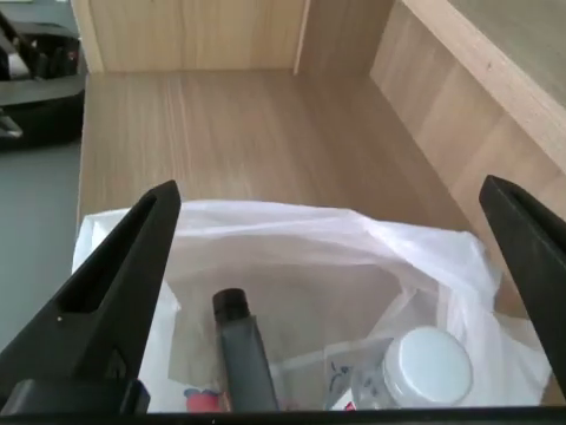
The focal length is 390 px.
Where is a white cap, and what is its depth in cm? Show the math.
Pixel: (426, 360)
Edge pixels: (383, 369), (470, 365)
Span in pixels = √((470 - 383)² + (369 - 365)²) = 87 px
Physical span ≈ 4.3 cm
Depth = focal length · physical span / span in pixels = 390 · 4.3 / 87 = 19.3 cm
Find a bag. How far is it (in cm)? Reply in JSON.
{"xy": [348, 278], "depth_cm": 42.8}
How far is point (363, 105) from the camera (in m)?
0.630
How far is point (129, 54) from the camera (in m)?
0.578
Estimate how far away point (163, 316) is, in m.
0.252
